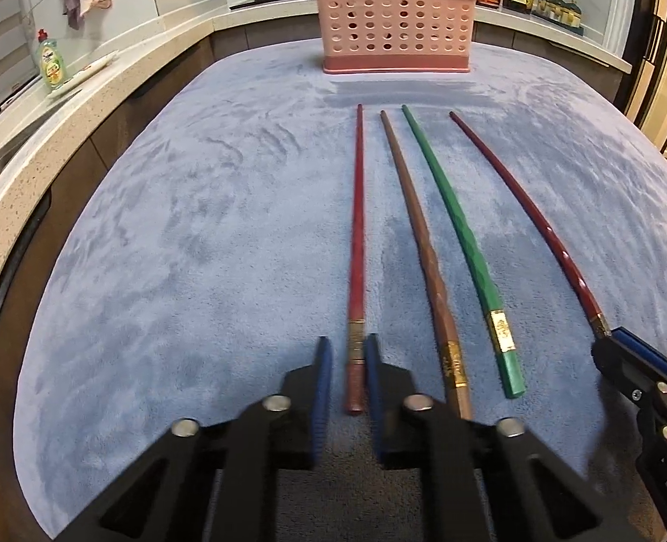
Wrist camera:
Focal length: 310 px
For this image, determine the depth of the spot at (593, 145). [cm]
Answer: 19.8
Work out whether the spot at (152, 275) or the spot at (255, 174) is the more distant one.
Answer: spot at (255, 174)
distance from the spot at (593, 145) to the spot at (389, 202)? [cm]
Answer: 24.0
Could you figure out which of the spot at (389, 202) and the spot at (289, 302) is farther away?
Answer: spot at (389, 202)
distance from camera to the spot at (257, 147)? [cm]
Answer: 21.8
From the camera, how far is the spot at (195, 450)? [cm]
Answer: 6.1
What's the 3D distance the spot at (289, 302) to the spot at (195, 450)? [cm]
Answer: 8.6
